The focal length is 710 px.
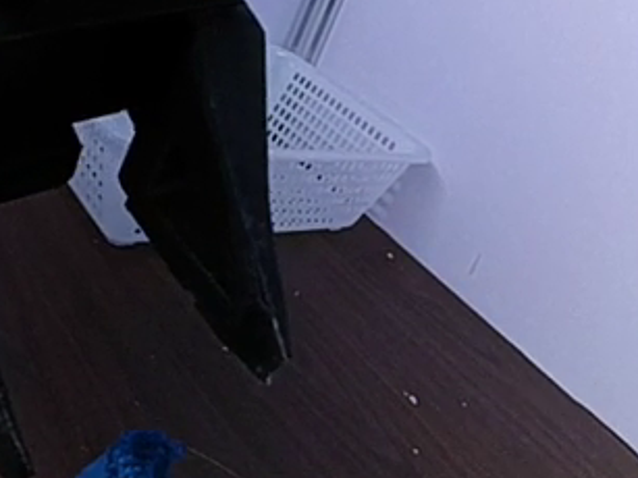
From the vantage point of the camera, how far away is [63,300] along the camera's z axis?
432 mm

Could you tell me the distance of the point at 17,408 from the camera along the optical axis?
1.128 ft

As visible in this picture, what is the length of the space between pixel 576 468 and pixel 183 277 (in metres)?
0.44

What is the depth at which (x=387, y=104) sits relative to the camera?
0.73 meters

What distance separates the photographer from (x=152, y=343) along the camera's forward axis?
1.435ft

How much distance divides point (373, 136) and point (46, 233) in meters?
0.35

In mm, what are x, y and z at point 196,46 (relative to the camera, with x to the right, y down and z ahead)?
(-26, -41, 145)

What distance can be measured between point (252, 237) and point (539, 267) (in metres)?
0.52

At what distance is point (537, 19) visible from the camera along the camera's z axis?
60.7 cm

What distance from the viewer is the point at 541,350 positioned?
0.62 metres

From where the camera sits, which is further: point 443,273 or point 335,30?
point 335,30

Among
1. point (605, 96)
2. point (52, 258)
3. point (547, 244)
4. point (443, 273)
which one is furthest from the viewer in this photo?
point (443, 273)

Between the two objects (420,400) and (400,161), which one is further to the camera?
(400,161)

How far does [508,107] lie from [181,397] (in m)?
0.41

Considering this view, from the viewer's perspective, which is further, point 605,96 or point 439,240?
point 439,240

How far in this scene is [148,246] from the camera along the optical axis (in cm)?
52.6

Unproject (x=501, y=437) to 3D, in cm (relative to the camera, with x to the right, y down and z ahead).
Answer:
(13.7, 14.9, 50.4)

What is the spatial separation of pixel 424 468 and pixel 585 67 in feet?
1.21

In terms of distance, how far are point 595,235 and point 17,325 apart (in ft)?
1.52

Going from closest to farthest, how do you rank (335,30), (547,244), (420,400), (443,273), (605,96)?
(420,400)
(605,96)
(547,244)
(443,273)
(335,30)

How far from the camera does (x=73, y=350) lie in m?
0.40

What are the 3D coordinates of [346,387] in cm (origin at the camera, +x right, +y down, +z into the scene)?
(1.9, 10.3, 48.3)

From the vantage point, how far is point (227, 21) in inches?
5.97
